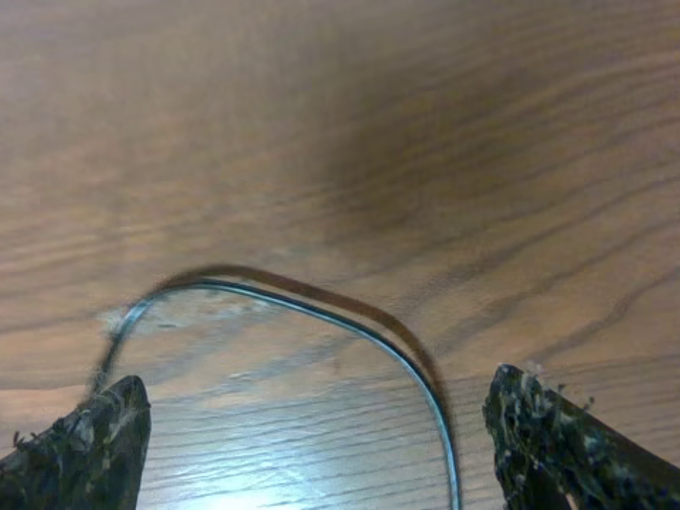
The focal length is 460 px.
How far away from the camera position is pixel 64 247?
0.725ft

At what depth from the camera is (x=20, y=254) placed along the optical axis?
0.222 m

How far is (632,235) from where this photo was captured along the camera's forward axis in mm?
200

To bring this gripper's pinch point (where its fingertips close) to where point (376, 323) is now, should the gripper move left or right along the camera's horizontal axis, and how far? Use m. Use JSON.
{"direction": "right", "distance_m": 0.022}

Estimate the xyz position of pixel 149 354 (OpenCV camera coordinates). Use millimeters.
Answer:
(-90, 47, 211)

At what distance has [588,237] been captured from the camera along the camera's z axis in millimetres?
201

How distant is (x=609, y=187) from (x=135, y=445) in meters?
0.205

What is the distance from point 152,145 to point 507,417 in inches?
8.03

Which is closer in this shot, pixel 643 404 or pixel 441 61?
pixel 643 404

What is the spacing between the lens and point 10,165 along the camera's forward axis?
228mm

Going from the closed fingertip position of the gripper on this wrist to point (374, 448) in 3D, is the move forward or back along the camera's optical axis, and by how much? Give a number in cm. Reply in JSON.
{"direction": "forward", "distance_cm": 10.4}

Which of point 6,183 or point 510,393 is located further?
point 6,183

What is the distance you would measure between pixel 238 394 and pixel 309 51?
16.6 cm

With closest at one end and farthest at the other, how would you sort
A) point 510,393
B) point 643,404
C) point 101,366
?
1. point 510,393
2. point 643,404
3. point 101,366

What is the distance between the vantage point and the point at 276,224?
0.701 ft

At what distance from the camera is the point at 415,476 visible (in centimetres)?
19.5

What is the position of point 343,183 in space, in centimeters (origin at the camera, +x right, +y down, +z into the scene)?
(0.1, -3.3, 21.3)

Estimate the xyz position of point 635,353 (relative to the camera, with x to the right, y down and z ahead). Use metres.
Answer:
(0.119, 0.040, 0.194)

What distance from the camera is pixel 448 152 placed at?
211 mm

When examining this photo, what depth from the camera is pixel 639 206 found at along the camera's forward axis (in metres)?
0.201

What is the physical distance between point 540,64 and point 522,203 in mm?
65

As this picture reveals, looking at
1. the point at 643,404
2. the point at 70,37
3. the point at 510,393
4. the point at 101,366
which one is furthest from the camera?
the point at 70,37

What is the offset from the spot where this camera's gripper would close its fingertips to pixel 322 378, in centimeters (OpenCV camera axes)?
(-0.1, 2.0, 10.9)

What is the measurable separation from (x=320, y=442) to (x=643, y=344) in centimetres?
13.9

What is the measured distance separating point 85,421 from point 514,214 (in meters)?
0.183

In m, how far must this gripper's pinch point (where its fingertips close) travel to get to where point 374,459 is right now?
0.118

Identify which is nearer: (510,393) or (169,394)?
(510,393)
